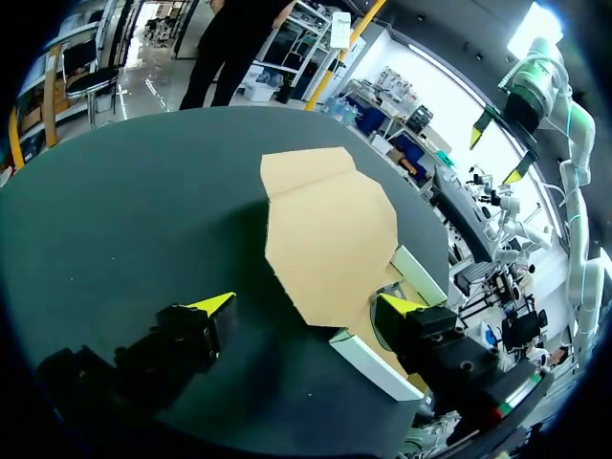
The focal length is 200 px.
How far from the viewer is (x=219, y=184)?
0.826ft

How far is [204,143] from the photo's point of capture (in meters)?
0.288

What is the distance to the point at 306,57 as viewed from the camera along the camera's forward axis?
2645 millimetres

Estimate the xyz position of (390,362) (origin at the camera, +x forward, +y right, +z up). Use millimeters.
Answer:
(196, 106, -177)

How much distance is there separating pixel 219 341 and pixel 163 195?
20.5 centimetres

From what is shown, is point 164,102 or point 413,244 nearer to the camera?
point 413,244

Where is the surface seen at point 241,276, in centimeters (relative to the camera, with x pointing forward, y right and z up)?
(19.2, -6.7, -5.3)

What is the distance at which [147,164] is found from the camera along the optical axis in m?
0.207

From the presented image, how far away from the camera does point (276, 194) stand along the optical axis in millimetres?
174

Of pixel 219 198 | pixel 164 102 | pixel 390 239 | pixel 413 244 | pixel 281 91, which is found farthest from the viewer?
pixel 281 91

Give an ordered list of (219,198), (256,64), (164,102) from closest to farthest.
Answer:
(219,198) → (164,102) → (256,64)

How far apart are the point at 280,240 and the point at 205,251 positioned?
9.3 centimetres

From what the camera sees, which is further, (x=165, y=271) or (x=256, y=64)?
(x=256, y=64)

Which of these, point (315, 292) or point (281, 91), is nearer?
point (315, 292)

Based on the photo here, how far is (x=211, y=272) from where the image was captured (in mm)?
179

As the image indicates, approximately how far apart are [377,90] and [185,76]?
4136mm

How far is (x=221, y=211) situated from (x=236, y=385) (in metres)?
0.190

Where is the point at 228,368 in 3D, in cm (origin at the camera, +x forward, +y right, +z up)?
(12.9, -6.8, -12.3)

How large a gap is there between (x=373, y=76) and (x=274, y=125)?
5037 mm

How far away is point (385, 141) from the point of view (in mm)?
3550

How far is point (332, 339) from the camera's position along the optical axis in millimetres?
185

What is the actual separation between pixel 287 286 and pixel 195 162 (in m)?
0.233

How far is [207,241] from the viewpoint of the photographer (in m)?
0.197
